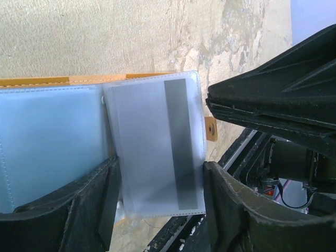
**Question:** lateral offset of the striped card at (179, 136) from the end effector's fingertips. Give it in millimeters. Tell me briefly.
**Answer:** Probably 11 mm to the right.

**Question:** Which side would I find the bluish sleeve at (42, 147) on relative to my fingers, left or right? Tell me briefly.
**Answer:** The bluish sleeve at (42, 147)? left.

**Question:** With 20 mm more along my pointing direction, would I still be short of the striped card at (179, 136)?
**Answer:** No

